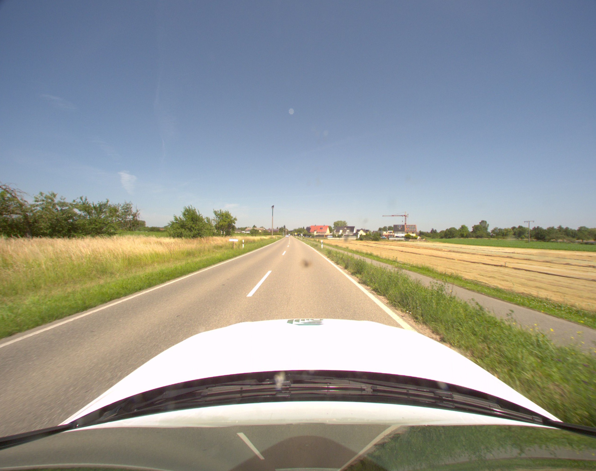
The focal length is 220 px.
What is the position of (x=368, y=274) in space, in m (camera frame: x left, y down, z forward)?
(-2.12, 1.25, 7.06)

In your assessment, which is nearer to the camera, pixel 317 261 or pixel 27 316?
pixel 27 316

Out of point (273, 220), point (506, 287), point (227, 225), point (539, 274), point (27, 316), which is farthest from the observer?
point (273, 220)

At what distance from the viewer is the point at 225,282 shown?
733cm

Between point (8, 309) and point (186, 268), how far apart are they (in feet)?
17.2

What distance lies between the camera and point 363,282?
6.96 metres

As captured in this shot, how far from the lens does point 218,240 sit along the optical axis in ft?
86.1

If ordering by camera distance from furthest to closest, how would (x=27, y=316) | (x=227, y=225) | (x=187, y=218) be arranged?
1. (x=227, y=225)
2. (x=187, y=218)
3. (x=27, y=316)

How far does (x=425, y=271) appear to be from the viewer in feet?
42.5

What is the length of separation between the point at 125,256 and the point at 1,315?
25.5 ft

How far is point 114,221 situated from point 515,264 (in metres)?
37.5

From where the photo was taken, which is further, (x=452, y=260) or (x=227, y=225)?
(x=227, y=225)

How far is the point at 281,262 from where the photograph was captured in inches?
493

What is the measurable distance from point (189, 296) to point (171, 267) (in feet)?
21.3

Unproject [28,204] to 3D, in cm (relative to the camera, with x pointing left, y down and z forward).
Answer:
(2059, -221, 1676)

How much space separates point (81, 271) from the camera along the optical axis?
28.1 ft

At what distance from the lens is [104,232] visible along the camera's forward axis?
66.4 ft

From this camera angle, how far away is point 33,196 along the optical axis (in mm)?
17880

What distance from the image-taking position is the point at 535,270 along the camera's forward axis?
17175 mm

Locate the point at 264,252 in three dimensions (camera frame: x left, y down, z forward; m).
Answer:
(3.35, 1.61, 19.86)

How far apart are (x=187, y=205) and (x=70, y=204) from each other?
14.5 metres

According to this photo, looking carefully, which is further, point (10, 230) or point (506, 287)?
point (10, 230)

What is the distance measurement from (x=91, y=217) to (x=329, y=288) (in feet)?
80.5
